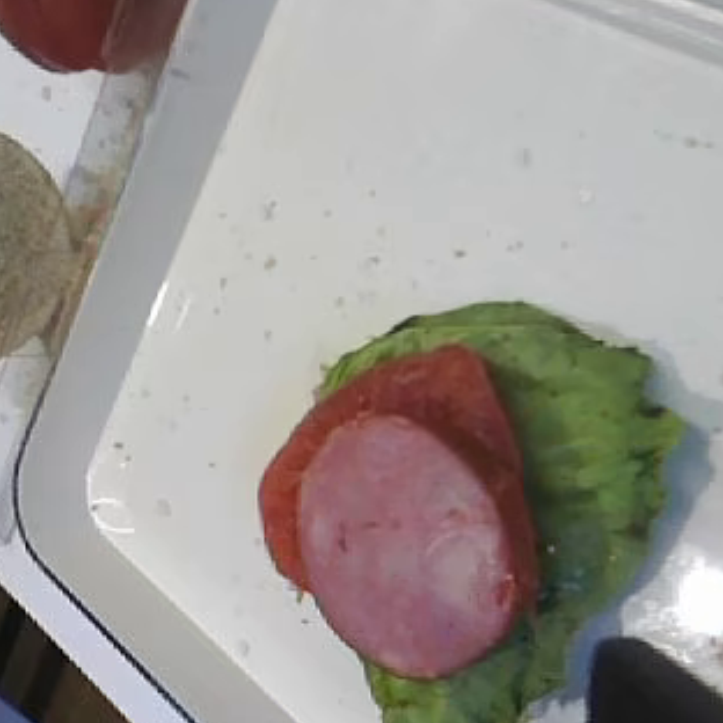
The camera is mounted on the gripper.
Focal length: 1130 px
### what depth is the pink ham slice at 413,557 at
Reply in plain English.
The photo places the pink ham slice at 413,557 at a depth of 258 mm.

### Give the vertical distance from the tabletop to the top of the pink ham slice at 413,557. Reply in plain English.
The top of the pink ham slice at 413,557 is 46 mm above the tabletop.

